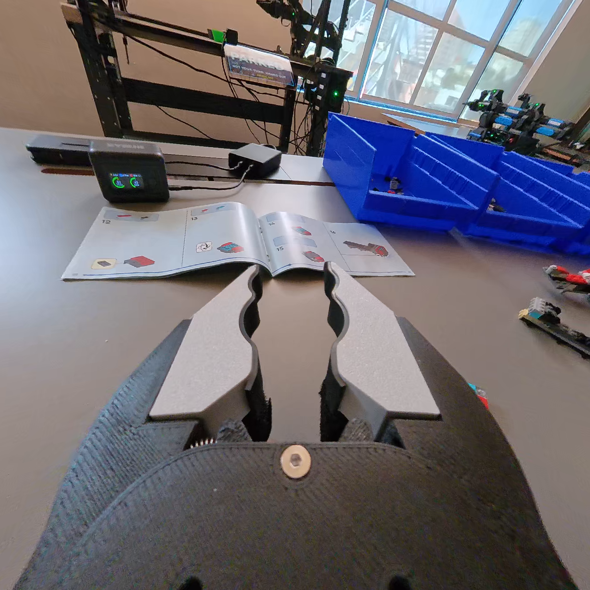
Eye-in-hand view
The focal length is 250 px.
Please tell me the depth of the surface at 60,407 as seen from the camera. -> 0.149 meters.
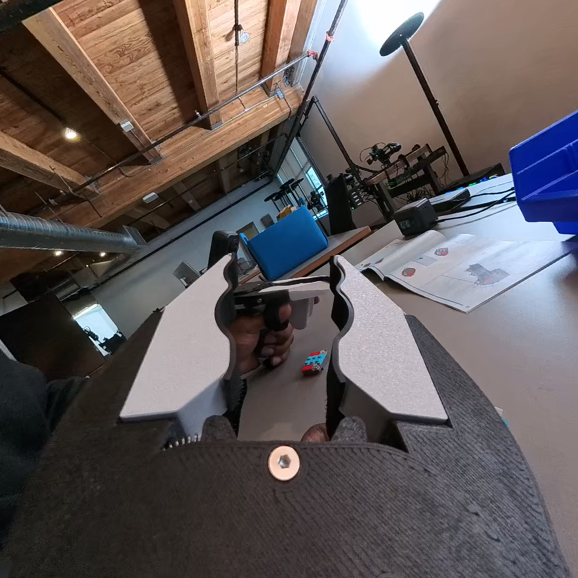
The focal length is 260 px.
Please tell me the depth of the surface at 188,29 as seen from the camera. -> 2.597 meters.
